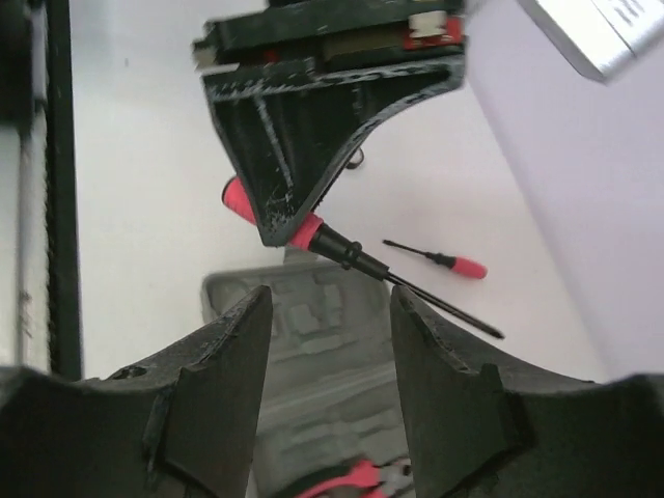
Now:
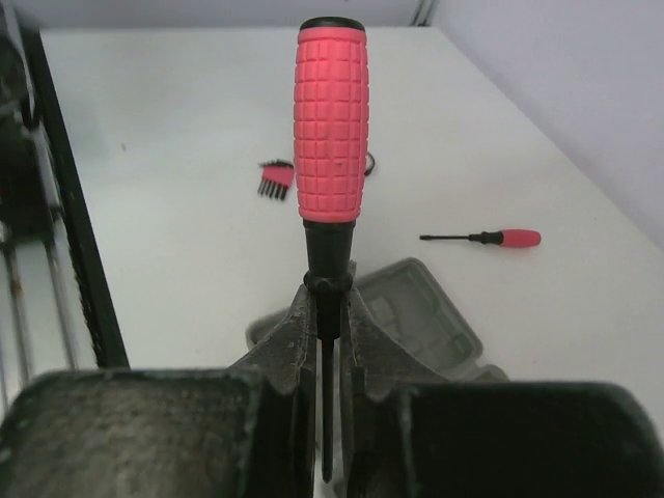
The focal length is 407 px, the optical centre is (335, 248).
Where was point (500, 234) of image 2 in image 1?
[453, 260]
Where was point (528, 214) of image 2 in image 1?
[482, 249]
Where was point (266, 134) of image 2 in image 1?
hidden
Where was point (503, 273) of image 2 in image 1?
[446, 295]
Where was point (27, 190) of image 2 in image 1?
[13, 71]
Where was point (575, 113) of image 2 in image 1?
[548, 173]
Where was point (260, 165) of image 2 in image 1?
hidden
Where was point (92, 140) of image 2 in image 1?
[95, 43]
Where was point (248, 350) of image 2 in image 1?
[199, 297]
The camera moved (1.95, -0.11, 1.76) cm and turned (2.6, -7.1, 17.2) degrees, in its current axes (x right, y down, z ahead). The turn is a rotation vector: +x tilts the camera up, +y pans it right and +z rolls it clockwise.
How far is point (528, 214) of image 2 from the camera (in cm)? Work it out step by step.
In image 1: (482, 249)
Lens distortion: small
With the camera's turn undone = (482, 249) rotated by (-2.6, 7.1, -17.2) degrees = (537, 214)
Parallax in x = 537 - 528 = 9 px, too small to triangulate
Depth ≈ 56.1 cm
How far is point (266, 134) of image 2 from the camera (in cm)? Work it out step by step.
In image 1: hidden, so can't triangulate
Depth ≈ 51.8 cm
